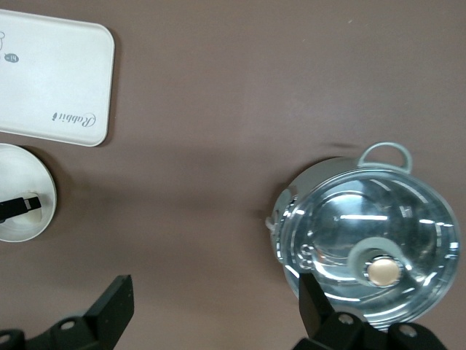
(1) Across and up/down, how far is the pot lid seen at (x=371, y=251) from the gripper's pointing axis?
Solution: 18.4 centimetres right and 5.6 centimetres down.
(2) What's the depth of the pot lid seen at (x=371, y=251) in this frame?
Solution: 35.0 centimetres.
